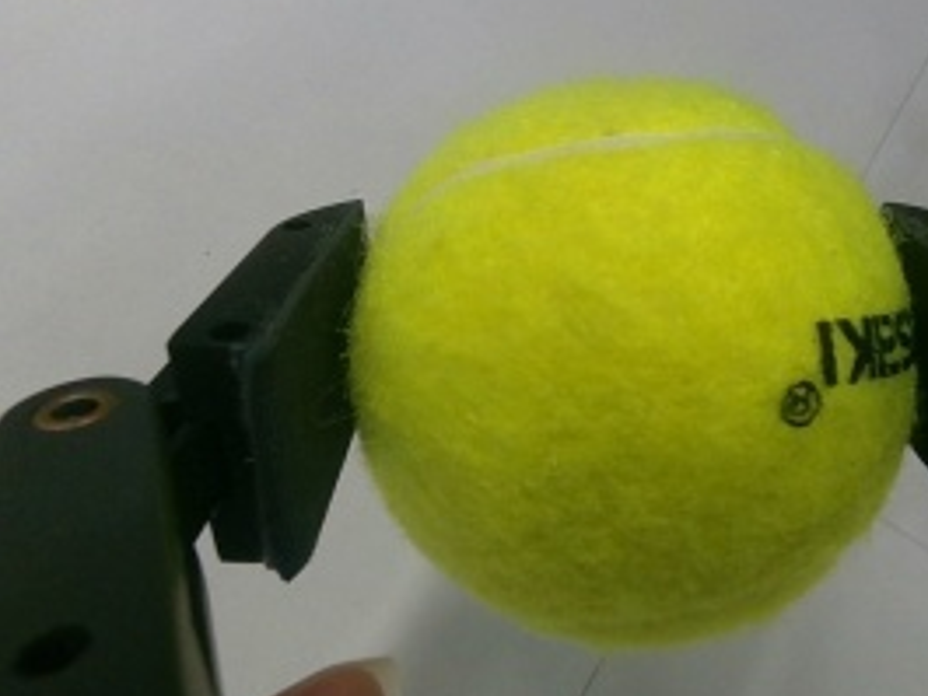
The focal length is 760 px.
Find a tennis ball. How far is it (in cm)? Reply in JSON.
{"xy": [635, 375], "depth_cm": 7.5}
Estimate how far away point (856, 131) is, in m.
0.248
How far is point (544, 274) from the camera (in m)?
0.077
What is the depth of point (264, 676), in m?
0.155
